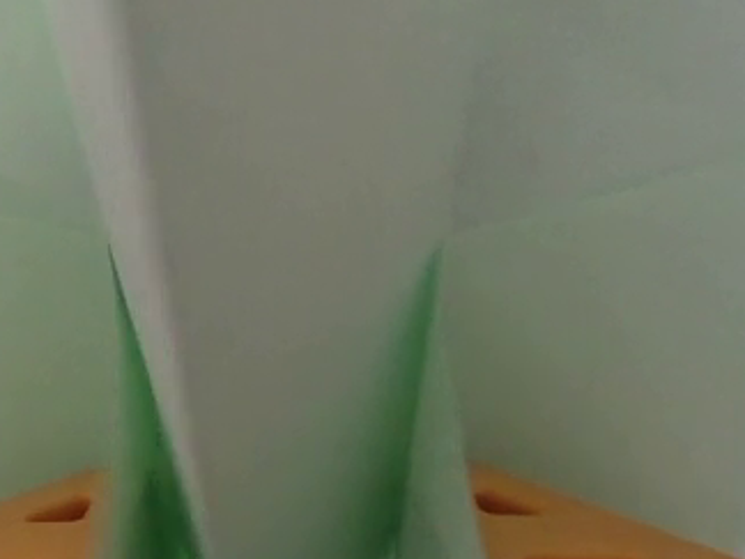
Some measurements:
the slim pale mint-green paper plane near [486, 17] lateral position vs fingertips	2.0 centimetres to the right.
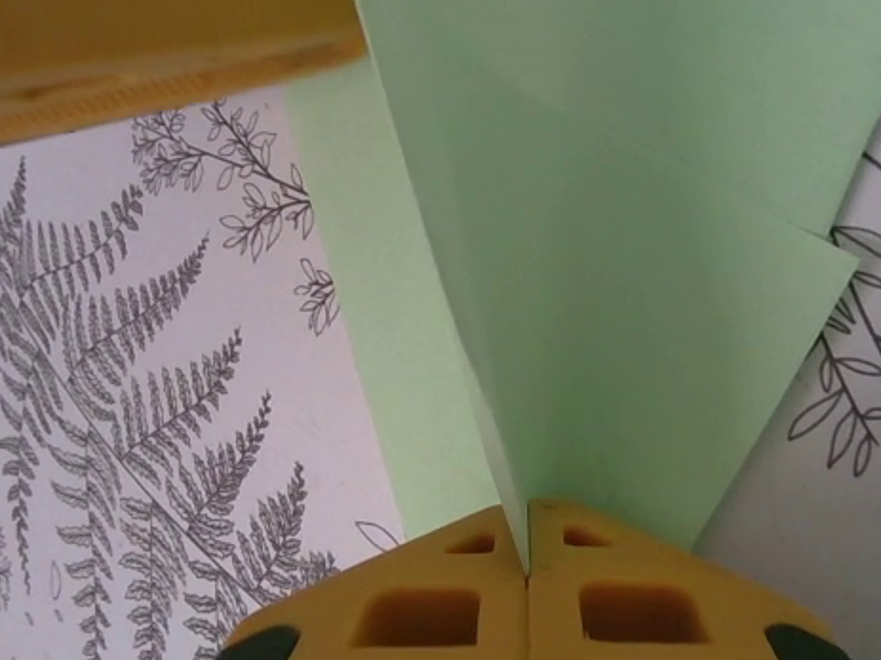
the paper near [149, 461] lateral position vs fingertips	7.2 centimetres to the left.
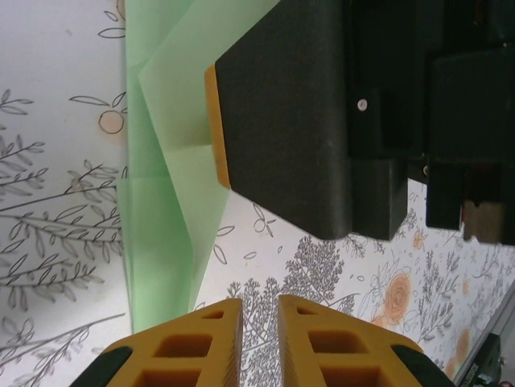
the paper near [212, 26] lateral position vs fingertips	2.1 centimetres to the left.
